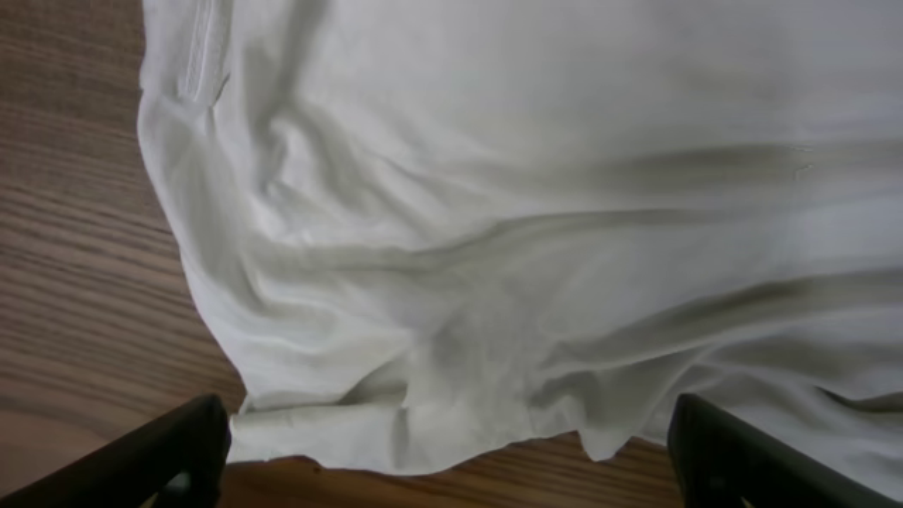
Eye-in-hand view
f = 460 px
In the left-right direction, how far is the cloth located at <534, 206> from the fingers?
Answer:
3.1 cm right
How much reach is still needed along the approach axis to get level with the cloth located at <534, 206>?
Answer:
9.3 cm
